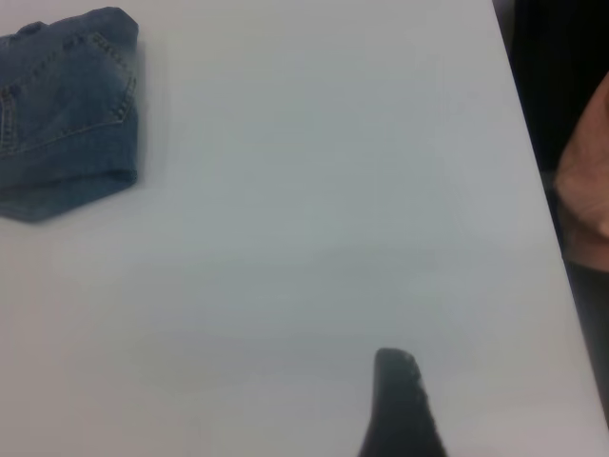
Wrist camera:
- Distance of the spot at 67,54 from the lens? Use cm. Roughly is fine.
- About 58 centimetres
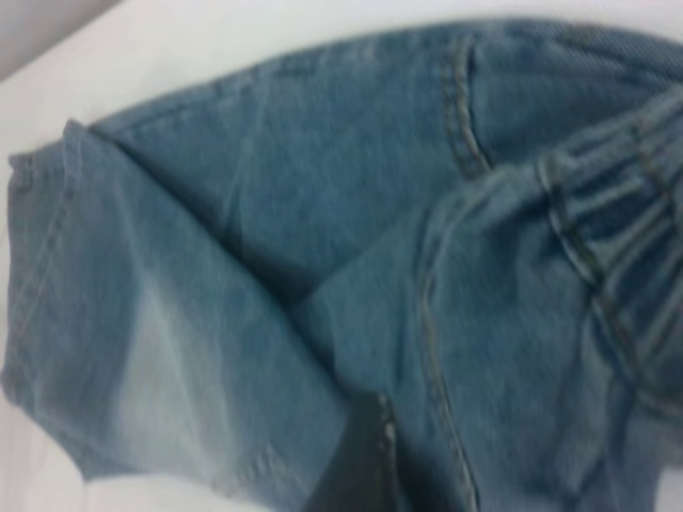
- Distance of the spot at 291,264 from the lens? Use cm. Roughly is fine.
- About 32 centimetres
